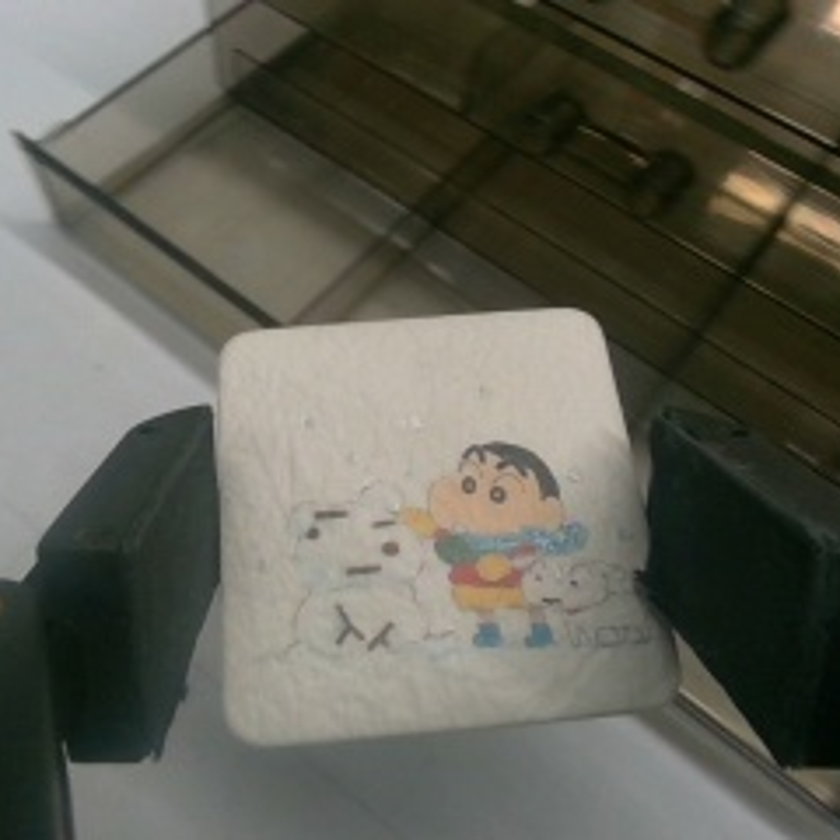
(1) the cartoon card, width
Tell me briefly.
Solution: The cartoon card has a width of 4.8 centimetres.
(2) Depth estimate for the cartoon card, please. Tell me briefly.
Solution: The range from the camera to the cartoon card is 8.6 centimetres.
